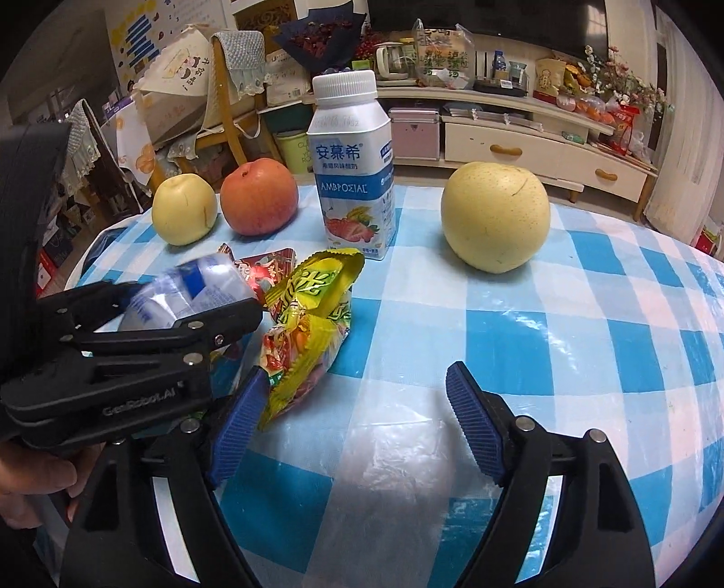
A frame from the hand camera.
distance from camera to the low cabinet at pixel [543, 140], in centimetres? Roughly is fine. Roughly 85cm from the viewpoint.
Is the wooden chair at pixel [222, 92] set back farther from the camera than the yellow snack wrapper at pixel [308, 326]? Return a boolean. true
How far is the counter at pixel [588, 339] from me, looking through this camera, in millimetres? Its depth is about 136mm.
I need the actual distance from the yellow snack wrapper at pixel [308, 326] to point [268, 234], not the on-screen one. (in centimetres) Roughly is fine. That's roughly 17cm.
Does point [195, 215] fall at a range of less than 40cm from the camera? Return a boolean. true
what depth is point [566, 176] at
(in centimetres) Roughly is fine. Its depth is about 91cm.
